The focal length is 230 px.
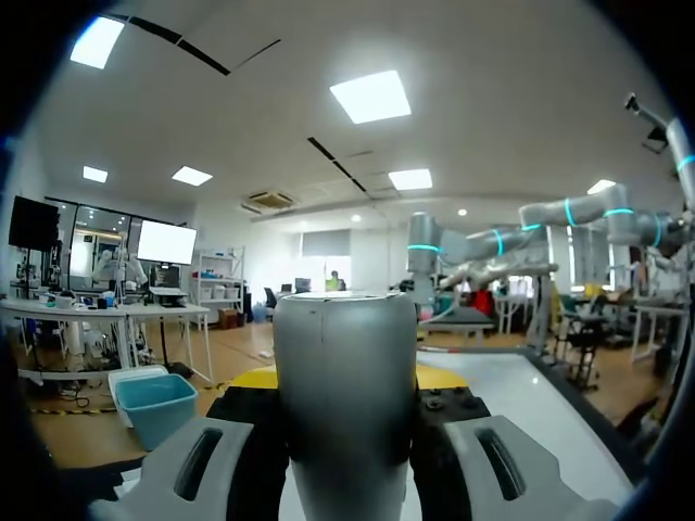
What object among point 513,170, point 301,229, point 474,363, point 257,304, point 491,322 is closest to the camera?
point 474,363

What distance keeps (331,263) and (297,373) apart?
522.4 centimetres

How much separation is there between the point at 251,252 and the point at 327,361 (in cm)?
556.1

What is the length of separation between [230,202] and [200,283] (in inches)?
69.78

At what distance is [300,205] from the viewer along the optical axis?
4.698 metres

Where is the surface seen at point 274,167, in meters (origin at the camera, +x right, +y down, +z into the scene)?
(-1.137, -1.460, 2.970)

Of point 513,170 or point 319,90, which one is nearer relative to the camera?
point 319,90

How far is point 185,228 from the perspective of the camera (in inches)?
69.44

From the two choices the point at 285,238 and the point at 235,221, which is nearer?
the point at 235,221

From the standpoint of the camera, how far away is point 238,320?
417.0 cm

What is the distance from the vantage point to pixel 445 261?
711 mm

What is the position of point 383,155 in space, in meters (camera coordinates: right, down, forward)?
(0.403, -1.465, 2.720)

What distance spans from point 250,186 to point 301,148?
148.2 centimetres

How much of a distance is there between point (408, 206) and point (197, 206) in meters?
4.374

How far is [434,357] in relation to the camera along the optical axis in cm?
70.9

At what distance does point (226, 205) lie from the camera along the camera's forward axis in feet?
14.246

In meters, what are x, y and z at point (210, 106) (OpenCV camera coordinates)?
(-1.413, -1.603, 1.523)

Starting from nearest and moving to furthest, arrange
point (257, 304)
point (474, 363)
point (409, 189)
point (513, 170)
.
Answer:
point (474, 363)
point (513, 170)
point (409, 189)
point (257, 304)

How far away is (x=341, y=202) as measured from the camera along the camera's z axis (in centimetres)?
448.9

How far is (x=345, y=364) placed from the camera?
0.064 meters

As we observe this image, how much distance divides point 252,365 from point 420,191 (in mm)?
3709

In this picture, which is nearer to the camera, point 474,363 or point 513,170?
point 474,363

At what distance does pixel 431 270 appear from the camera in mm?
671
